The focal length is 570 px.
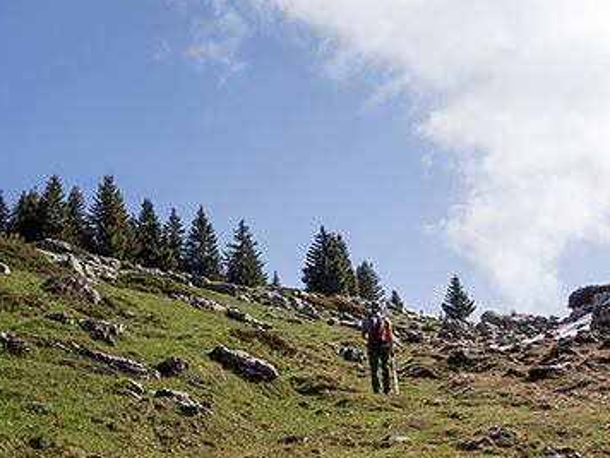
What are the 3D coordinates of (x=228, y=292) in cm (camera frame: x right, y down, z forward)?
(-908, 745, 6659)

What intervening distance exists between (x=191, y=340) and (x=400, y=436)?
14618mm

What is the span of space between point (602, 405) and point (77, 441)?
20.6m

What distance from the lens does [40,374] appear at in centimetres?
2025

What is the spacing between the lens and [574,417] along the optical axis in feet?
75.2

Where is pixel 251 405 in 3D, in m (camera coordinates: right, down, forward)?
(-2.46, 7.74, 25.25)

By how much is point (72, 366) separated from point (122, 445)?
6.77 metres

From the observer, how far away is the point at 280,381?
2992cm

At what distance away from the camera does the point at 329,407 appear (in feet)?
89.6

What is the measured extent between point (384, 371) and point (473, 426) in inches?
337

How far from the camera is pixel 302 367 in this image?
34870mm

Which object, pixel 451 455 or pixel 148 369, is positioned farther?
pixel 148 369

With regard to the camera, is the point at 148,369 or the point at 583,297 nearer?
the point at 148,369

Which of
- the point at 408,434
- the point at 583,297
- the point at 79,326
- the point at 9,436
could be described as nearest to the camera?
the point at 9,436

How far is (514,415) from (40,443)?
17.6 metres

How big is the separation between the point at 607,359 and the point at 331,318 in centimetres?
3092

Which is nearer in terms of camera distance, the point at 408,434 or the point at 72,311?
the point at 408,434

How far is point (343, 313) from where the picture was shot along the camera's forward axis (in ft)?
238

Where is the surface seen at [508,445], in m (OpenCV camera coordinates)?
(6.01, 6.59, 18.96)

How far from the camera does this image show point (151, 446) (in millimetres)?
17790

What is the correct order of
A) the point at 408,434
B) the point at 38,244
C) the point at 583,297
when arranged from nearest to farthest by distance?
the point at 408,434, the point at 38,244, the point at 583,297

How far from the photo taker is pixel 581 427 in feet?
68.2

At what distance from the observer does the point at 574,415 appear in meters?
23.3
